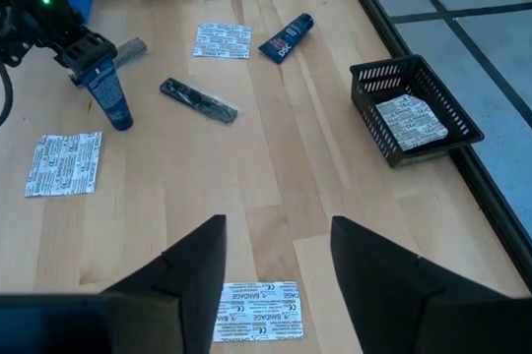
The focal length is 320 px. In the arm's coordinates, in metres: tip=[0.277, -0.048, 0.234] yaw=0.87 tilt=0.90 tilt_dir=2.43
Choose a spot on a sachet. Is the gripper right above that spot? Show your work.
Sachet: pixel (258, 310)
Where the gripper would land: (258, 321)
Error right in the image: about 0.000 m
Error up in the image: about 0.011 m
Image right, in the arm's axes = (cos(yaw), sin(yaw)) = (cos(0.87), sin(0.87)) = (0.645, 0.764)
Image up, in the arm's axes = (-sin(yaw), cos(yaw)) = (-0.764, 0.645)
Move = error right * image right + error up * image up = 0.000 * (0.645, 0.764) + 0.011 * (-0.764, 0.645) = (-0.008, 0.007) m
New position = tip + move = (0.277, -0.048) + (-0.008, 0.007) = (0.269, -0.041) m
Length of the move = sqrt((-0.008)^2 + 0.007^2) = 0.011 m
Lined up (within 0.02 m)? 0.011 < 0.02, so yes
